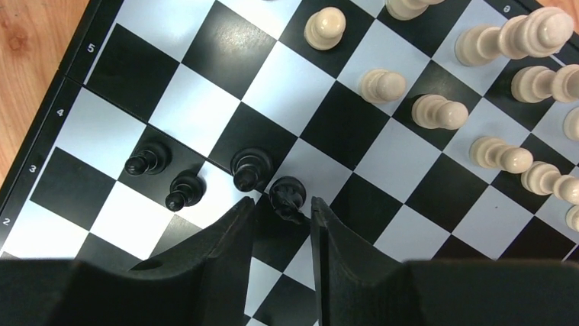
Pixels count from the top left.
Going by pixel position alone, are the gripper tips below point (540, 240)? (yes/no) No.
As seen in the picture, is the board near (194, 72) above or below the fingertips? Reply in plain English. The board near (194, 72) appears above the fingertips in the picture.
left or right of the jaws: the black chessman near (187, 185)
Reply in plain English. I'm going with left.
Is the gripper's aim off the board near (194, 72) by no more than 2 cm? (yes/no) No
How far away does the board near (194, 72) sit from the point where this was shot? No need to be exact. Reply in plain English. Roughly 15 cm.
